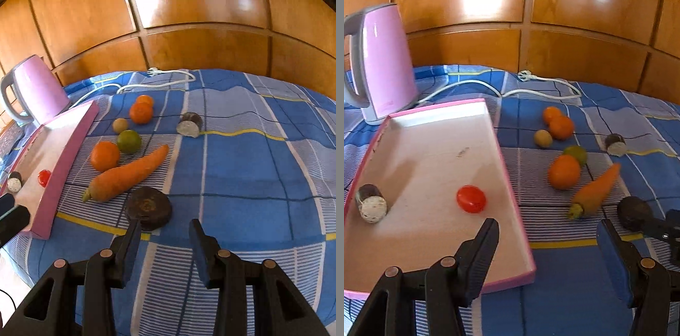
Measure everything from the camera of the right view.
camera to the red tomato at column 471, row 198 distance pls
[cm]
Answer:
Its depth is about 18.6 cm.
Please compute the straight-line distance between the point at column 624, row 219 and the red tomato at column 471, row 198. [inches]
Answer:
About 6.1 in.
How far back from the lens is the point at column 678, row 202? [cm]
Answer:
20.2 cm, roughly.
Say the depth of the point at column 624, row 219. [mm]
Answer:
Roughly 178 mm.
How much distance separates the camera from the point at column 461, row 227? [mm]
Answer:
Roughly 187 mm from the viewpoint.
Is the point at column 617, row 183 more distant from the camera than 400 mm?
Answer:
No
